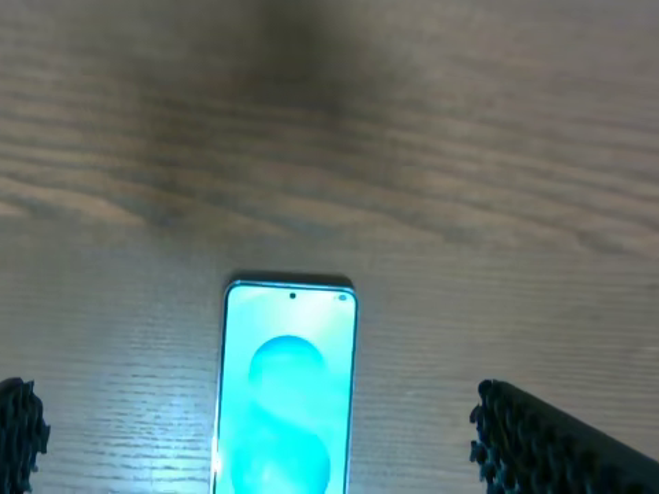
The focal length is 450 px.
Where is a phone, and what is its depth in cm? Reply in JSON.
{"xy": [282, 426], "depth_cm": 22.6}
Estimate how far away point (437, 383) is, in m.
0.243
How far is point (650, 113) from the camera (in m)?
0.255
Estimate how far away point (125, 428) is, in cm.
22.9
